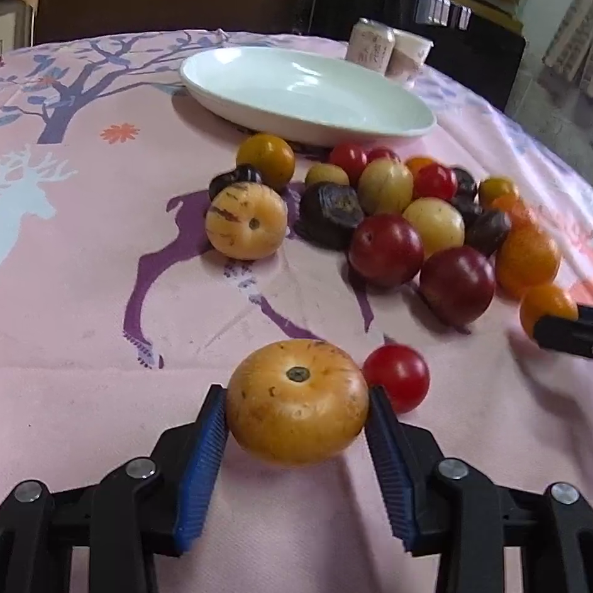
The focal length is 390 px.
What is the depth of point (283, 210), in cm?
19.4
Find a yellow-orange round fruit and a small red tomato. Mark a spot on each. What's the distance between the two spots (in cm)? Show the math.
Yellow-orange round fruit: pixel (297, 400), depth ≈ 10.4 cm
Small red tomato: pixel (397, 377), depth ≈ 14.5 cm
Gap in the image plane ≈ 3.9 cm
Depth gap = 14.5 - 10.4 = 4.1 cm
Distance = √(gap in the image plane² + depth gap²) = √(3.9² + 4.1²) = 5.7 cm
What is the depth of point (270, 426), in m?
0.10
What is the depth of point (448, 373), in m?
0.18
